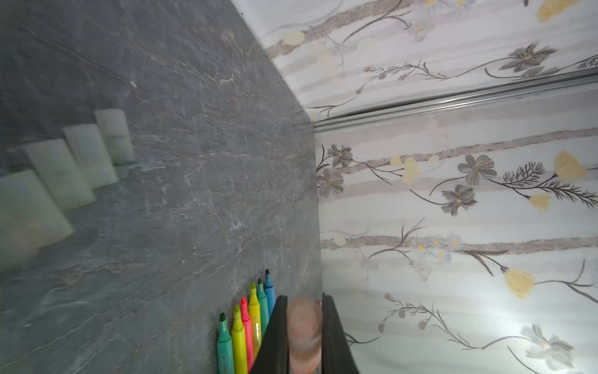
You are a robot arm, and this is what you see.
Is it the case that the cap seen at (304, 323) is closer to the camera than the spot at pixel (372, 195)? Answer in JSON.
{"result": true}

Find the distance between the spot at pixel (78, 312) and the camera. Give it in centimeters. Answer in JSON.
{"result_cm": 12.5}

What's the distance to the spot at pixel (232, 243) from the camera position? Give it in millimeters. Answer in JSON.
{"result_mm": 265}

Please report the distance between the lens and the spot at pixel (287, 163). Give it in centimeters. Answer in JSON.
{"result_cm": 46.9}

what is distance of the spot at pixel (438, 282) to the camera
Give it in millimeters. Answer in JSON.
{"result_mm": 666}

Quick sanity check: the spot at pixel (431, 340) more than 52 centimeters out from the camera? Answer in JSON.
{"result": true}

